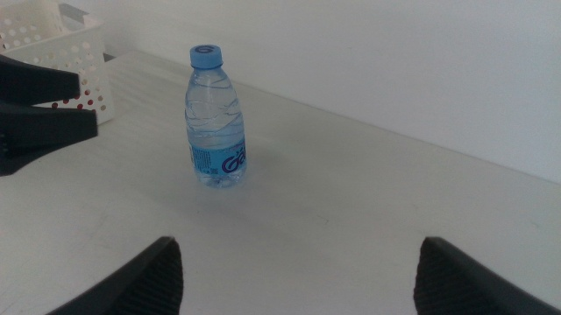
Input: Which is the smaller physical object here, the bottle or the blue cap @ column 205, row 53?
Output: the blue cap
Input: How should the blue cap @ column 205, row 53 be displaced, using the camera's left/right, up/down and forward/back directions, so that it sits where the bottle @ column 213, row 112 is?
Output: right 0 cm, down 5 cm, forward 3 cm
